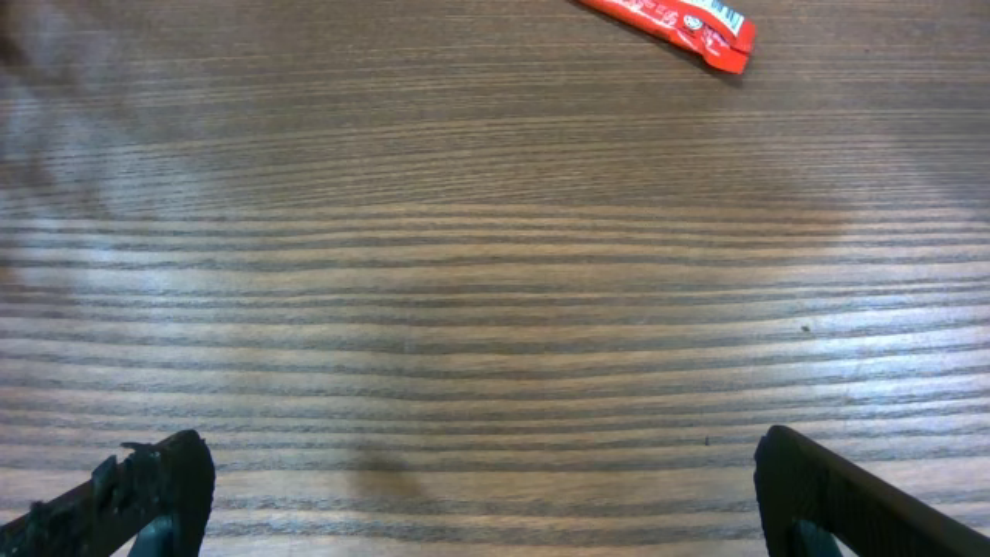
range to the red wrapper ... 8 in
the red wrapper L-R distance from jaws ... 3 in right
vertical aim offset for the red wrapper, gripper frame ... 3 in up
